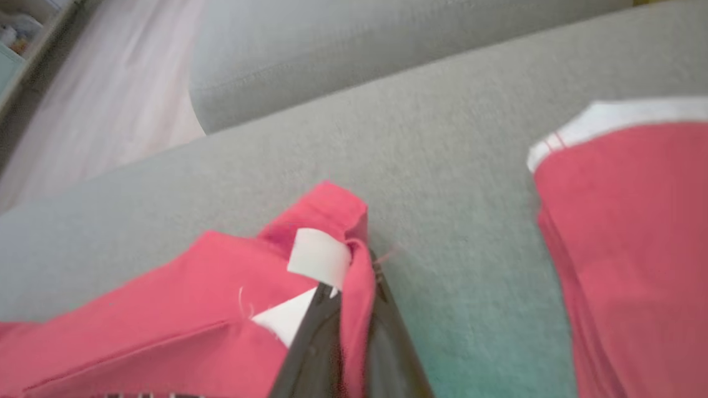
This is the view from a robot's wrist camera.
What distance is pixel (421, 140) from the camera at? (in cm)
about 20.3 centimetres
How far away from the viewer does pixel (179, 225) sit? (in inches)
about 9.5 inches
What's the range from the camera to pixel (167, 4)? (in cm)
about 164.6 centimetres
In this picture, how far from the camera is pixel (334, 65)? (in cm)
about 37.3 centimetres
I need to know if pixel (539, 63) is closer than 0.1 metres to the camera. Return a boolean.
false
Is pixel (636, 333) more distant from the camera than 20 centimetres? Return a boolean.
false
